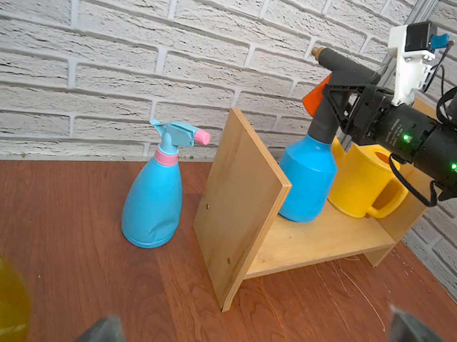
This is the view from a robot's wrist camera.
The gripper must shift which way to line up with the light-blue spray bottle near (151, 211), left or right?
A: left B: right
A: left
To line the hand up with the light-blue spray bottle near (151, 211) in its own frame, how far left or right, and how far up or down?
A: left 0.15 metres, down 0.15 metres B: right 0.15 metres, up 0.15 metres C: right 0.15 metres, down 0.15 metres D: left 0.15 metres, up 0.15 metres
A: left 0.15 metres, down 0.15 metres
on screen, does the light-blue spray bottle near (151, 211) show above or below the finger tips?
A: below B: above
B: above
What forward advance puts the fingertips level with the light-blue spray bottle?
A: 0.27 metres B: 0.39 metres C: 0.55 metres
A: 0.27 metres
